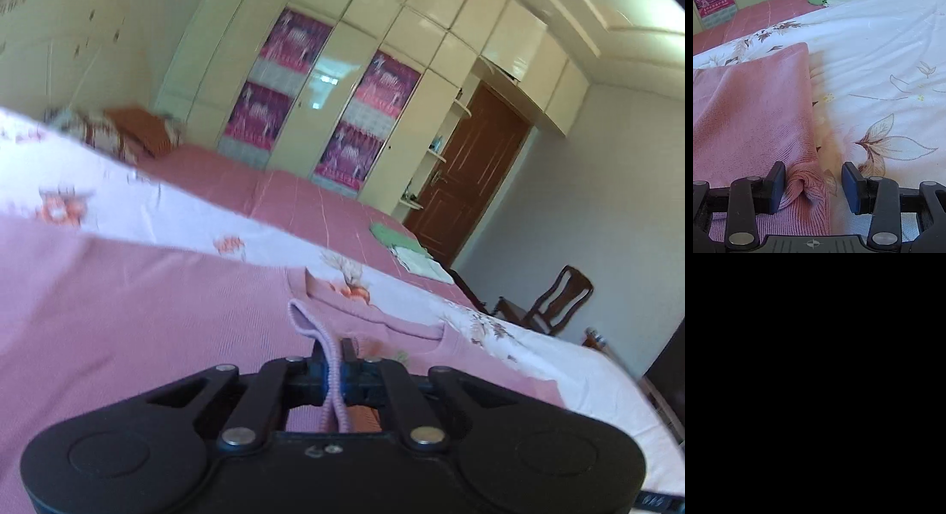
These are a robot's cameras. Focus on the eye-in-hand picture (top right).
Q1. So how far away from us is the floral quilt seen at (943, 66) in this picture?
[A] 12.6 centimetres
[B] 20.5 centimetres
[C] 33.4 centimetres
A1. B

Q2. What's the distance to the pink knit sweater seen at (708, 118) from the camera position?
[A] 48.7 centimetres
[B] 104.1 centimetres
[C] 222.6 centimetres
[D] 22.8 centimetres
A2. D

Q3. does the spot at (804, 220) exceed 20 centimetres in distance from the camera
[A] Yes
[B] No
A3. B

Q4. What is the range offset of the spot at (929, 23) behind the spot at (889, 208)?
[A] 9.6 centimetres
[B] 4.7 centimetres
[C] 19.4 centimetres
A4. C

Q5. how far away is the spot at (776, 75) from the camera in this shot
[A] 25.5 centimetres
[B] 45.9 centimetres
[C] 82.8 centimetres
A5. A

